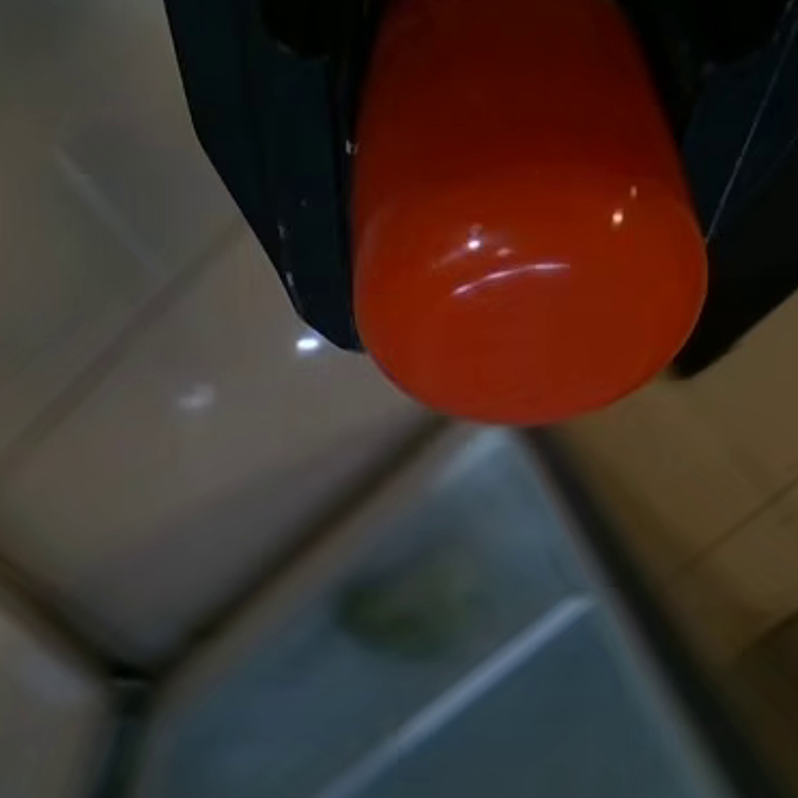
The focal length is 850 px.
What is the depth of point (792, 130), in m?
0.072
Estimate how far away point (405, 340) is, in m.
0.065
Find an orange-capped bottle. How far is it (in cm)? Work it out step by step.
Location: (528, 201)
Edges: (353, 187), (687, 187)
Apparent size = 687 − 353 = 334 px
Real size ≈ 2.5 cm
Distance from the camera = focal length × real size / apparent size = 850 × 2.5 / 334 = 6.4 cm
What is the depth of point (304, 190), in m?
0.072
